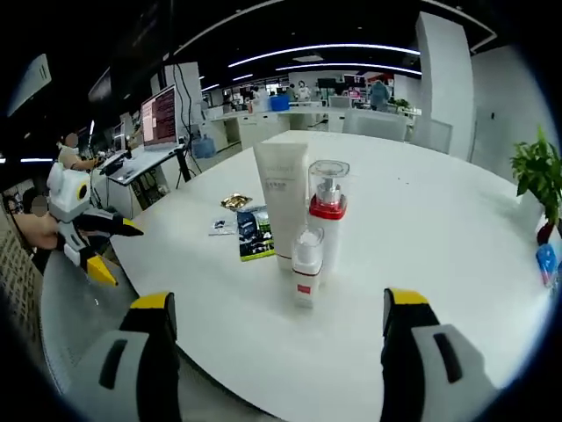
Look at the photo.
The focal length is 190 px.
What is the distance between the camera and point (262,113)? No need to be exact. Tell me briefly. 251 cm.
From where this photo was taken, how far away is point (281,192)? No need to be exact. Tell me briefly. Somewhere near 20 cm.
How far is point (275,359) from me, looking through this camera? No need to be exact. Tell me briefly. Roughly 16 cm.
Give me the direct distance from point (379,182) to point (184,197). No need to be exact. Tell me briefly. Somewhere around 59 cm.
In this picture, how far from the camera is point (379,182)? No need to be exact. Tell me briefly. Point (379,182) sits about 47 cm away.
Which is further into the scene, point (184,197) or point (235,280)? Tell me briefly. The farther one is point (184,197).
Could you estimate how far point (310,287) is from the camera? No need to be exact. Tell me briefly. Estimated at 18 cm.
